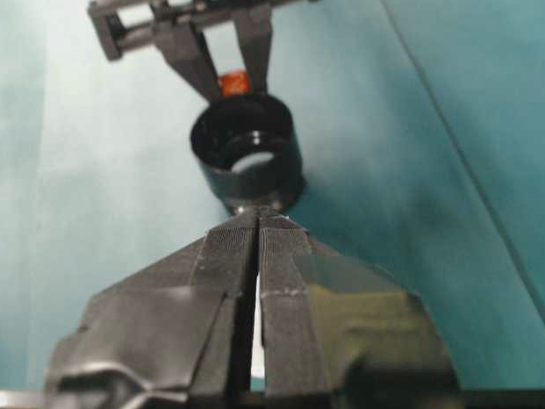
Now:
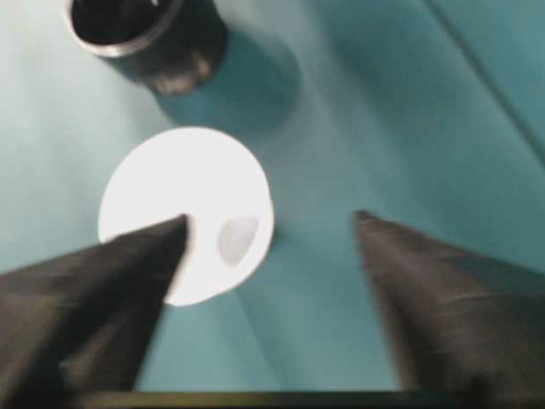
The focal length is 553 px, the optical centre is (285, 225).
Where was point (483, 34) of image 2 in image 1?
[518, 240]
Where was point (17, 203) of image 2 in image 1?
[99, 266]
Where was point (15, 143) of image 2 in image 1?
[115, 220]
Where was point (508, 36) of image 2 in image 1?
[538, 246]
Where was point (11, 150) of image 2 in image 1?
[110, 224]
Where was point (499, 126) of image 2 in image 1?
[520, 313]
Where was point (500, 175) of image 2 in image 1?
[514, 351]
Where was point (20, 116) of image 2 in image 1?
[127, 200]
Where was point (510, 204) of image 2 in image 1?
[518, 377]
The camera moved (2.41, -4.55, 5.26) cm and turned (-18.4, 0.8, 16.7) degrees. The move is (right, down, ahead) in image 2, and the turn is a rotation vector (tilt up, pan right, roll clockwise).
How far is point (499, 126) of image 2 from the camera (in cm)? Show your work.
Match in image 1: (520, 313)
Lens distortion: small
Corrected for the turn = (520, 313) rotated by (18.4, -0.8, -16.7) degrees = (505, 65)
Disparity in y = 65 - 126 = -61 px
Pixels from centre = 65 - 225 = -160 px
Depth = (focal length * move down - pixels from centre * move ahead) / disparity = (553 * (-4.55) - (-160) * 5.26) / (-61) = (-2516.15 - (-841.6)) / (-61) = -1674.55 / (-61) = 27.5 cm
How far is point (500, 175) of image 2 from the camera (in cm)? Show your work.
Match in image 1: (514, 351)
Lens distortion: small
Corrected for the turn = (514, 351) rotated by (18.4, -0.8, -16.7) degrees = (505, 104)
Disparity in y = 104 - 175 = -71 px
Pixels from centre = 104 - 225 = -121 px
Depth = (focal length * move down - pixels from centre * move ahead) / disparity = (553 * (-4.55) - (-121) * 5.26) / (-71) = (-2516.15 - (-636.46)) / (-71) = -1879.69 / (-71) = 26.5 cm
